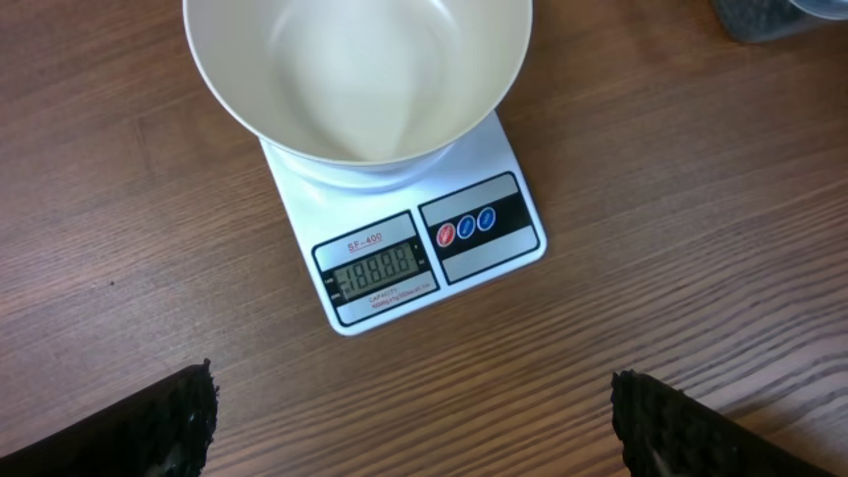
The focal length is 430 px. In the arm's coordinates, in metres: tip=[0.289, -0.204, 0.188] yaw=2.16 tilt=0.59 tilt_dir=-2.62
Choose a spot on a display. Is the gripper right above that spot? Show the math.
Display: at (390, 265)
Going straight down, the gripper lands at: (410, 328)
Error right in the image ≈ -0.013 m
Error up in the image ≈ 0.041 m
Image right, in the arm's axes = (cos(yaw), sin(yaw)) = (cos(2.16), sin(2.16)) = (-0.556, 0.831)
Image up, in the arm's axes = (-sin(yaw), cos(yaw)) = (-0.831, -0.556)
Move = error right × image right + error up × image up = -0.013 × (-0.556, 0.831) + 0.041 × (-0.831, -0.556) = (-0.027, -0.034) m
New position = tip + move = (0.289, -0.204) + (-0.027, -0.034) = (0.262, -0.238) m
Length of the move = √((-0.027)² + (-0.034)²) = 0.043 m
Lined up (within 0.02 m)? 0.043 ≥ 0.02, so no
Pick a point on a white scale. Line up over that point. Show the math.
White scale: at (414, 231)
Going straight down, the gripper lands at: (410, 328)
Error right in the image ≈ 0.001 m
Error up in the image ≈ 0.063 m
Image right, in the arm's axes = (cos(yaw), sin(yaw)) = (cos(2.16), sin(2.16)) = (-0.556, 0.831)
Image up, in the arm's axes = (-sin(yaw), cos(yaw)) = (-0.831, -0.556)
Move = error right × image right + error up × image up = 0.001 × (-0.556, 0.831) + 0.063 × (-0.831, -0.556) = (-0.053, -0.034) m
New position = tip + move = (0.289, -0.204) + (-0.053, -0.034) = (0.236, -0.238) m
Length of the move = √((-0.053)² + (-0.034)²) = 0.063 m
Lined up before moving (within 0.02 m)? 0.063 ≥ 0.02, so no
